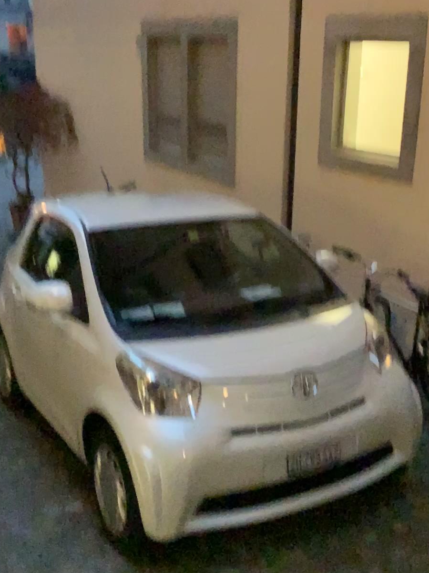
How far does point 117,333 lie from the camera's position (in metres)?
3.72

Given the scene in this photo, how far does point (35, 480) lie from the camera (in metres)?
4.24

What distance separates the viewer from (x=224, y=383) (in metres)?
3.43

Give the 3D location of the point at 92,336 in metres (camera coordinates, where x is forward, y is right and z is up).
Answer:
(3.63, -0.58, -0.24)

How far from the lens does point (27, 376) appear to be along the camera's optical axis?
4.50 m

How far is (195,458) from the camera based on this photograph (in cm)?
332

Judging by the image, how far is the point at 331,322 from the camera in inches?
154

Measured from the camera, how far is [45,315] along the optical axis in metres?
3.85

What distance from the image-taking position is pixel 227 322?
12.7 ft

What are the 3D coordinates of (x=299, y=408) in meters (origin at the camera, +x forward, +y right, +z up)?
(3.51, 0.39, -0.57)

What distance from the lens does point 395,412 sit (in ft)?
12.8

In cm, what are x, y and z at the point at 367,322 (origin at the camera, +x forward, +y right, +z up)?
(415, 84, -20)
